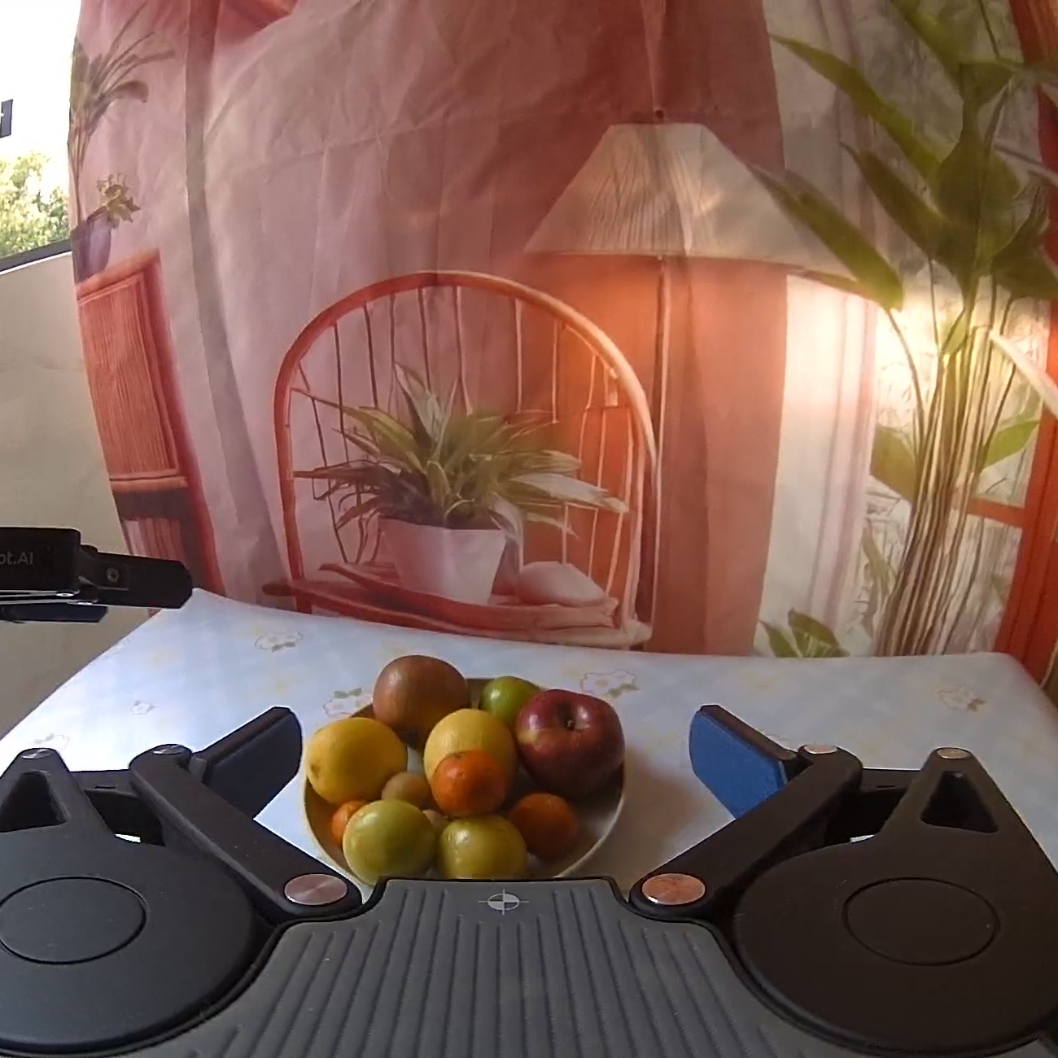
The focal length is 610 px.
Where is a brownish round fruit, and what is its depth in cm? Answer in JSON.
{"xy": [419, 692], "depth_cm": 38.7}
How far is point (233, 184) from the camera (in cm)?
51.9
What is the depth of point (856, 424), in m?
0.474
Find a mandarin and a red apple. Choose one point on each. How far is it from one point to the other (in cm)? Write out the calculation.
Mandarin: pixel (469, 782), depth: about 30.4 cm
Red apple: pixel (571, 741), depth: about 34.0 cm
Gap across the image: about 5.8 cm
Depth gap = 34.0 - 30.4 = 3.6 cm
Distance = sqrt(gap across the image^2 + depth gap^2) = sqrt(5.8^2 + 3.6^2) = 6.8 cm
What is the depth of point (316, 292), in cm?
55.4
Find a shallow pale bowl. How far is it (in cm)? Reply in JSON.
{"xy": [610, 823], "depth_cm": 31.4}
